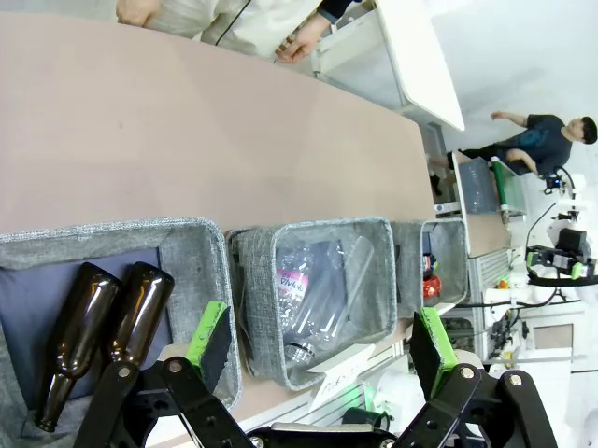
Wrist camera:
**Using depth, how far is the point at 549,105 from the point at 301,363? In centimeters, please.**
roughly 320.1 centimeters

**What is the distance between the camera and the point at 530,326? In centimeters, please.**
roughly 208.2 centimeters

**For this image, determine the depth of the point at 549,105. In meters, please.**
roughly 2.328 meters

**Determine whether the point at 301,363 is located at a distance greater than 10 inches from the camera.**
yes

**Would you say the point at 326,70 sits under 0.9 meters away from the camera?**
no

